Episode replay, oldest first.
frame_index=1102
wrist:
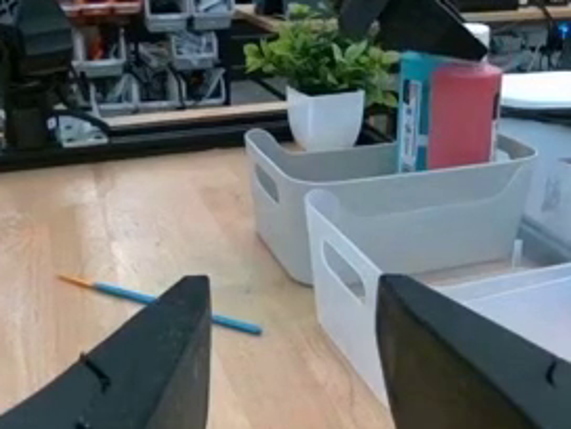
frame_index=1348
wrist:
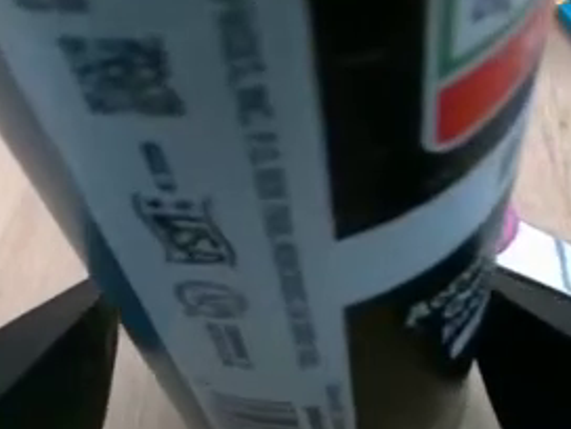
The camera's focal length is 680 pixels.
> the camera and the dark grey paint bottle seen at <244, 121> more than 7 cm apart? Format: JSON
{"value": false}
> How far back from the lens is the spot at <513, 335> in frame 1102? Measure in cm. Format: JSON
{"value_cm": 8.4}
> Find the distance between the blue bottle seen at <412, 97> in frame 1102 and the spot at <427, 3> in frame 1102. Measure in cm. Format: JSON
{"value_cm": 10.9}
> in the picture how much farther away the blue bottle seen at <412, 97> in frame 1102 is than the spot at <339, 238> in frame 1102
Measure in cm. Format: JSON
{"value_cm": 16.8}
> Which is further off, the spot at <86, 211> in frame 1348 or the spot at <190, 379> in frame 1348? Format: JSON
{"value": "spot at <190, 379> in frame 1348"}
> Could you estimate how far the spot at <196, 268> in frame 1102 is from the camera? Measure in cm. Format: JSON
{"value_cm": 50.9}
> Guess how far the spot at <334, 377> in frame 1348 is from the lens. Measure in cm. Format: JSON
{"value_cm": 7.6}
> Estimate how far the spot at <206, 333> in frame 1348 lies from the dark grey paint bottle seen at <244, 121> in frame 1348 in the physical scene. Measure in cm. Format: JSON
{"value_cm": 3.0}
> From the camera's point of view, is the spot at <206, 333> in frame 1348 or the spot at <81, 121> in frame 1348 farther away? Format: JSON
{"value": "spot at <206, 333> in frame 1348"}
